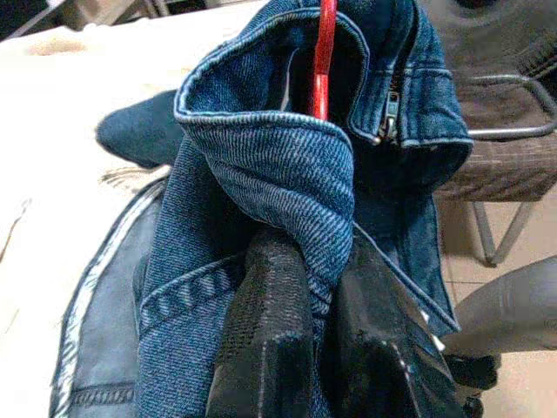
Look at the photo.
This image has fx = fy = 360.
What's the camera depth reading for point [304, 257]? Answer in metres. Digits only. 0.072
What depth would a depth sensor at the camera report for point [410, 359]? Answer in metres. Digits only. 0.057
How far does point [304, 257] sit from point [410, 359]? Answer in metres. Digits only. 0.026
If I'm looking through this camera, how far away is point [357, 400]? Answer in metres. Digits only. 0.061
